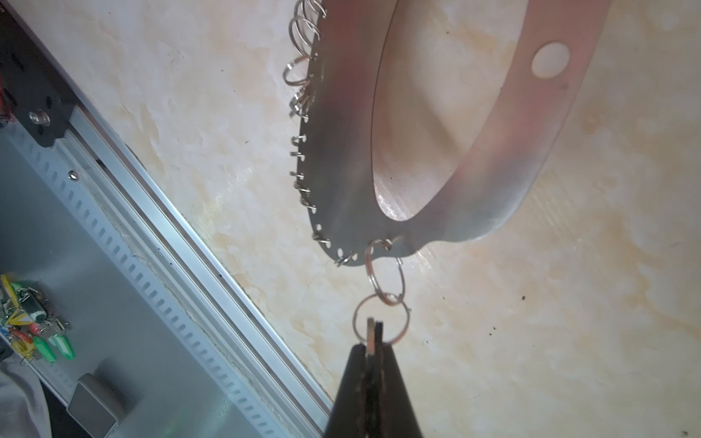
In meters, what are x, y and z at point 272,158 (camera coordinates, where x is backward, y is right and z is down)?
(-0.190, -0.052, -0.039)

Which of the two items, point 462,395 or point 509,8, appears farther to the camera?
point 462,395

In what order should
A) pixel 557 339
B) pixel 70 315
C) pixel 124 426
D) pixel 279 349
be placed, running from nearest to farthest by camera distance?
pixel 557 339
pixel 279 349
pixel 70 315
pixel 124 426

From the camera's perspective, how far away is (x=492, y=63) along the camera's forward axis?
122 mm

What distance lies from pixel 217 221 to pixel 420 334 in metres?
0.176

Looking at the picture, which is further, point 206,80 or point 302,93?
point 206,80

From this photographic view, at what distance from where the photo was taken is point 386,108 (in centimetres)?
14.9

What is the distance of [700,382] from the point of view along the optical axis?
0.464 ft

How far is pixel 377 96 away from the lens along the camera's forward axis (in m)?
0.148

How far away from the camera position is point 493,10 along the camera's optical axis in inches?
4.51

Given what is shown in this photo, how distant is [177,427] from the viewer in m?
0.421

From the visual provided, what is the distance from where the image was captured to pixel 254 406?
1.061ft

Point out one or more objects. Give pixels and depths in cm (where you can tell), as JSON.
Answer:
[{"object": "key", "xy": [373, 329], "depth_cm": 9.5}, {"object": "keyring", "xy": [390, 299]}]

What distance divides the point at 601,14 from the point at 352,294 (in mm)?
195

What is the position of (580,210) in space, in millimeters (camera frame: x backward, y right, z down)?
(-132, 116, -4)

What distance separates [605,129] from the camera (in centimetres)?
11.6

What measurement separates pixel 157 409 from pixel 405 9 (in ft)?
1.742

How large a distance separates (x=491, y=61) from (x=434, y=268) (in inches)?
4.41
